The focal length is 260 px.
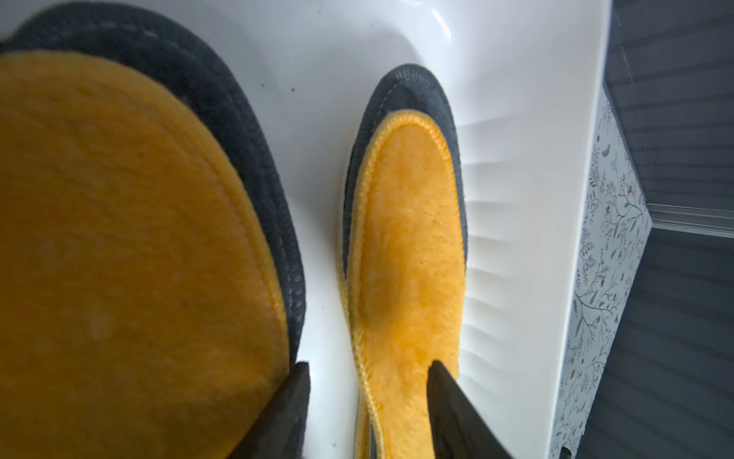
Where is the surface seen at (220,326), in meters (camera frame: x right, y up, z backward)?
(-0.042, -0.026, -0.073)

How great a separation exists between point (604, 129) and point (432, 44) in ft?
1.007

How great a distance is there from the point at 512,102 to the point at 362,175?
0.097 meters

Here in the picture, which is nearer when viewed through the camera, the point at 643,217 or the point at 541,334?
the point at 541,334

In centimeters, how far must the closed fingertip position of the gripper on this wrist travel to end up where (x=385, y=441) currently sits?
3.9

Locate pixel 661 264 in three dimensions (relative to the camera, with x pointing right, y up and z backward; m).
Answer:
(0.630, -0.069, -0.548)

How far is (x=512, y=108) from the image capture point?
13.4 cm

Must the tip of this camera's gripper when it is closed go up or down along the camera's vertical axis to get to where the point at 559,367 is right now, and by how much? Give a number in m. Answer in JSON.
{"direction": "down", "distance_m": 0.025}

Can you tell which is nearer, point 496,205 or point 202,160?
point 202,160

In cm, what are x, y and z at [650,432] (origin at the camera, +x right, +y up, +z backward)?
(54.5, -36.4, -49.3)

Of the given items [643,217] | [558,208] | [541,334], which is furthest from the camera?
[643,217]

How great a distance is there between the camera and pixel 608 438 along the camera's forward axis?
52.8 cm

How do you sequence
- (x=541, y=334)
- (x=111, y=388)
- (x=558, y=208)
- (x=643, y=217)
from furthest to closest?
(x=643, y=217), (x=541, y=334), (x=558, y=208), (x=111, y=388)

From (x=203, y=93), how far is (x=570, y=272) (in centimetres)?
17.3

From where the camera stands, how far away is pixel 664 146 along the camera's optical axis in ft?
1.308

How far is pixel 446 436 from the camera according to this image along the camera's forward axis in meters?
0.076

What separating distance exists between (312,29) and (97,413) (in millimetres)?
133

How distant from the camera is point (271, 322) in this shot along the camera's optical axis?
80 millimetres

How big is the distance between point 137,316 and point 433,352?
115 millimetres

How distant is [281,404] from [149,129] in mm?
74

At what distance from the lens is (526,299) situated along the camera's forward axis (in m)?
0.154

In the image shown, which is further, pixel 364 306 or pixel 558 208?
pixel 558 208

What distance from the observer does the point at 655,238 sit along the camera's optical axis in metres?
0.567

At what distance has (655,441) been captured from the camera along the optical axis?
19.05 inches

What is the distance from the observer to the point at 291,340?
89 mm

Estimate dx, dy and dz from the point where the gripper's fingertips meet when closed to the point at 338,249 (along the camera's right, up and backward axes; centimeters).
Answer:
(-1.4, 4.1, -3.6)

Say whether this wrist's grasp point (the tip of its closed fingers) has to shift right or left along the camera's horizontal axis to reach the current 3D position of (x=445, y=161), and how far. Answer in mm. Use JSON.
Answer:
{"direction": "right", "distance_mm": 36}
